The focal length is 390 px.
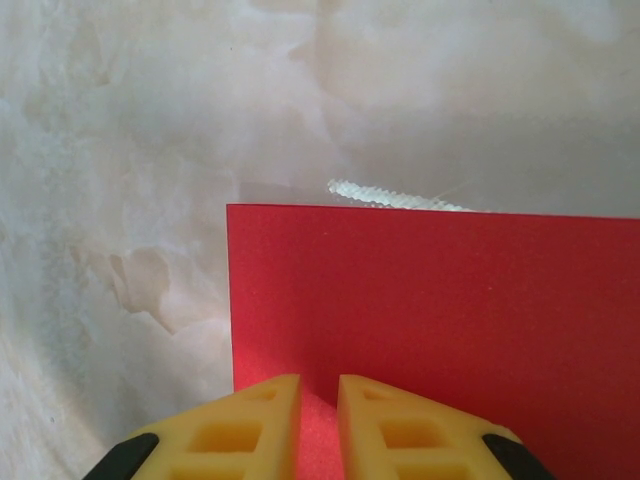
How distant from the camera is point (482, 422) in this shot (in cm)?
6.7

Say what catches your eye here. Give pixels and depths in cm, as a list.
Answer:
- sheet [449,299]: 7.4 cm

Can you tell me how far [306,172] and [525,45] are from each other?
50 millimetres

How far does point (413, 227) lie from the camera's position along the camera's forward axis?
0.08m

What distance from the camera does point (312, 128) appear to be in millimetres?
92

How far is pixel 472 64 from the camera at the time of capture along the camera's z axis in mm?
71

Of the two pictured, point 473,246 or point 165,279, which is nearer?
point 473,246

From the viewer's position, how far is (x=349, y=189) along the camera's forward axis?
0.09 m

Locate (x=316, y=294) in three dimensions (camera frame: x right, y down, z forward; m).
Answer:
(-0.001, 0.012, 0.092)

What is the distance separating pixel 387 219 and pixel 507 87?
0.03 m

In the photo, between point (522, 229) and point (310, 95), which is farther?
point (310, 95)

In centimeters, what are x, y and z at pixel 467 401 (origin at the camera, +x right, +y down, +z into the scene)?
(2.8, 3.0, 7.4)

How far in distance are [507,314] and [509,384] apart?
0.01 m

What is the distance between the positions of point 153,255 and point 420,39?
10.7cm

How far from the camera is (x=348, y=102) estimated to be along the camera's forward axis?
0.09m

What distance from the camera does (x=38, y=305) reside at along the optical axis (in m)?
0.20

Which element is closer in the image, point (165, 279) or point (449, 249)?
point (449, 249)

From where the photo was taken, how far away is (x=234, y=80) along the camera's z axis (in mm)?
105
